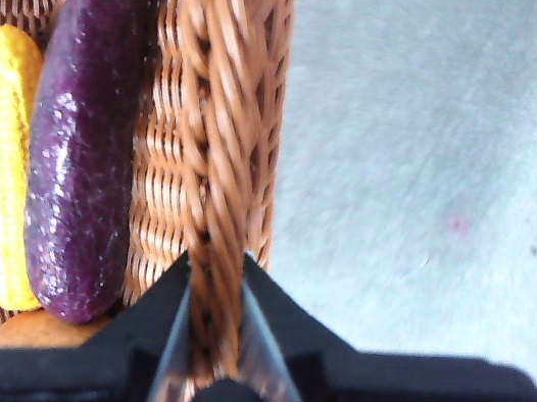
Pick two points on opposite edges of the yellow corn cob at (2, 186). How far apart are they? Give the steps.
Real size ≈ 12.8 cm
Endpoints: (1, 308), (4, 24)
Size in pixels = √((4 - 1)² + (308 - 24)²) = 284 px
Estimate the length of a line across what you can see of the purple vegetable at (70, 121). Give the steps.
Real size ≈ 3.8 cm
Endpoints: (31, 118), (133, 128)
Size in pixels = √((133 - 31)² + (128 - 118)²) = 102 px
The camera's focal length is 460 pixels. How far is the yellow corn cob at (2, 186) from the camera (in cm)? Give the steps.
Depth = focal length · real size / size in pixels = 460 · 12.8 / 284 = 20.7 cm
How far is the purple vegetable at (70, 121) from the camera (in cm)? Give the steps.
Depth = focal length · real size / size in pixels = 460 · 3.8 / 102 = 17.1 cm
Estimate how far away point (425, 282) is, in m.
0.267
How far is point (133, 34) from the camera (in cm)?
16.9
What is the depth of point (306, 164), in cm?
28.8
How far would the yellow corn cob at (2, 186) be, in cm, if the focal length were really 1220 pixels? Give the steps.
Depth = focal length · real size / size in pixels = 1220 · 12.8 / 284 = 55.0 cm
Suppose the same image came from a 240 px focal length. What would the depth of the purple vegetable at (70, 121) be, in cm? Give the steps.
Depth = focal length · real size / size in pixels = 240 · 3.8 / 102 = 8.9 cm
